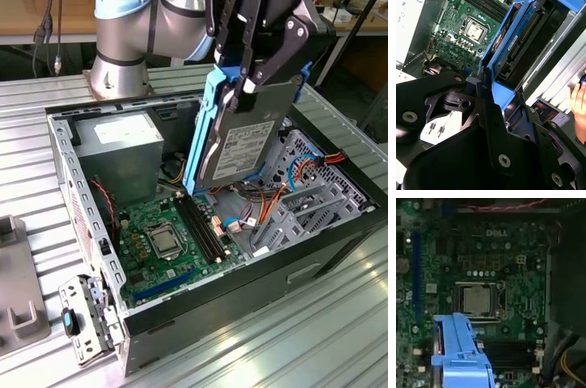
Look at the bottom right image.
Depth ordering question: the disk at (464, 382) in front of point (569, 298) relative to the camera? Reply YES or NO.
YES
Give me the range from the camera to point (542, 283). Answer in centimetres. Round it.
Maybe 48 cm.
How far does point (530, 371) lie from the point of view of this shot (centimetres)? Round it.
Maybe 48 cm.
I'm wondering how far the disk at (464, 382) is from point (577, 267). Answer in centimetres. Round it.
Around 28 cm, point to point.
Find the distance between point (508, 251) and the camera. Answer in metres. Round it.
Its depth is about 0.46 m.
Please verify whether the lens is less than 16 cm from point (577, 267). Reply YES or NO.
NO
